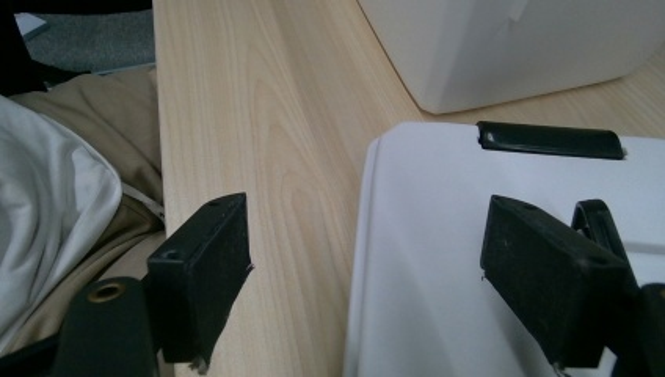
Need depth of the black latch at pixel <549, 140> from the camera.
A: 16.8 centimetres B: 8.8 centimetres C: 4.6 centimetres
A
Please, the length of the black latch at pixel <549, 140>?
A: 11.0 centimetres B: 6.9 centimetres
B
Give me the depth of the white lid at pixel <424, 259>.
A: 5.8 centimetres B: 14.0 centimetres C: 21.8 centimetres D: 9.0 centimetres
B
